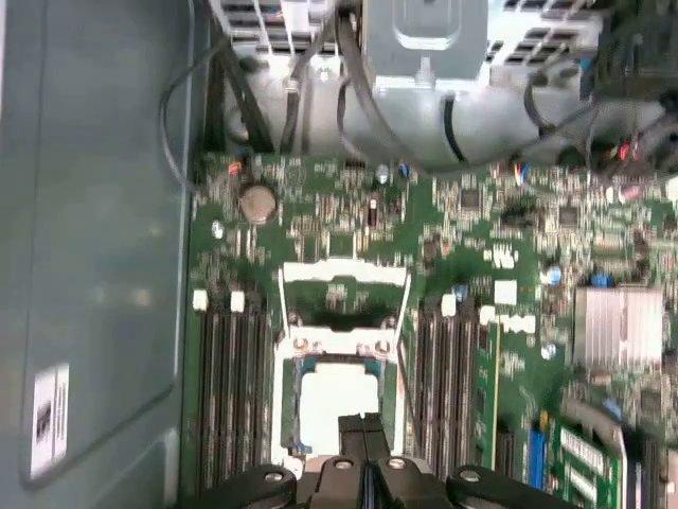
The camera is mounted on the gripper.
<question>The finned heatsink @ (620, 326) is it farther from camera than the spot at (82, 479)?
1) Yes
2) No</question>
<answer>1) Yes</answer>
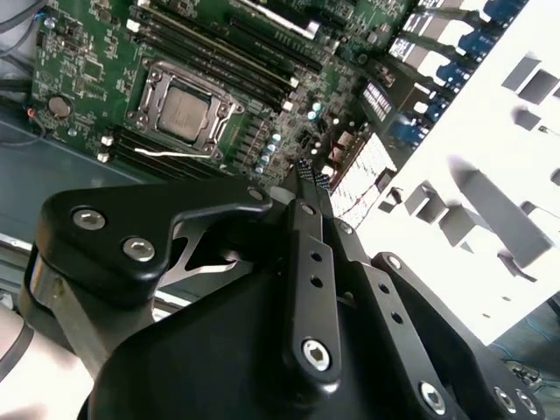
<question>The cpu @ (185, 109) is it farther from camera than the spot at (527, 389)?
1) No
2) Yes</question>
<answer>2) Yes</answer>
